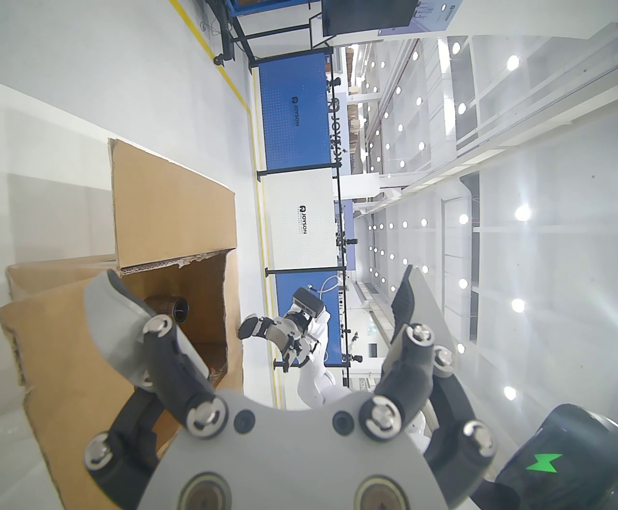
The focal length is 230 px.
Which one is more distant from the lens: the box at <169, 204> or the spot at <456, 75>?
spot at <456, 75>
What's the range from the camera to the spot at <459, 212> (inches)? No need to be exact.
185
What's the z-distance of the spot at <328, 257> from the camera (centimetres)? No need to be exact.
315
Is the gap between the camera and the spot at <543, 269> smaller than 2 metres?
No.
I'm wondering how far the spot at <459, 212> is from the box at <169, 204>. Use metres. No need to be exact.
5.75
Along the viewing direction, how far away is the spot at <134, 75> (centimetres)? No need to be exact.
116
